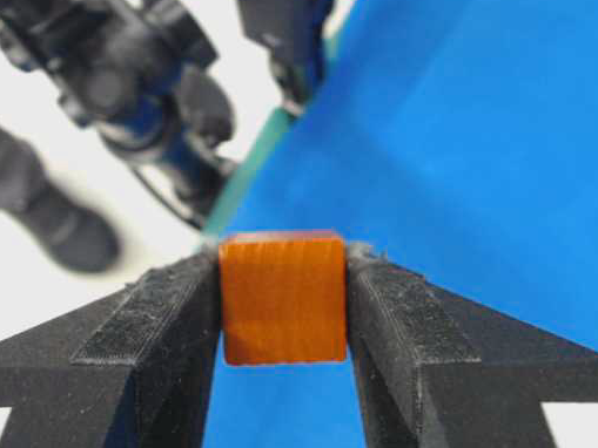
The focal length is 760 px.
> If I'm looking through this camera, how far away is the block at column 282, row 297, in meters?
roughly 0.154 meters
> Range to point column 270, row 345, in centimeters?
roughly 15.5 centimeters
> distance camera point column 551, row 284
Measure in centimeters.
roughly 41.0 centimeters
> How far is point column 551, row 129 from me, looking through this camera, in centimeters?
roughly 42.6 centimeters
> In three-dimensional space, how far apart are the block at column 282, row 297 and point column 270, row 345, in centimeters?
roughly 1.0 centimeters
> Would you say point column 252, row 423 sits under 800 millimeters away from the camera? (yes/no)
yes
